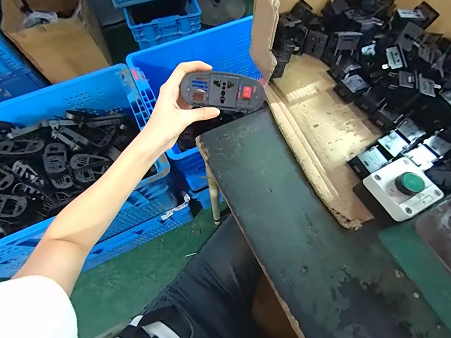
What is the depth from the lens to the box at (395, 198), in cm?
30.7
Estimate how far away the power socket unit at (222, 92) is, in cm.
32.0
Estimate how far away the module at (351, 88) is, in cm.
39.9
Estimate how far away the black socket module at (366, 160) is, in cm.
34.5
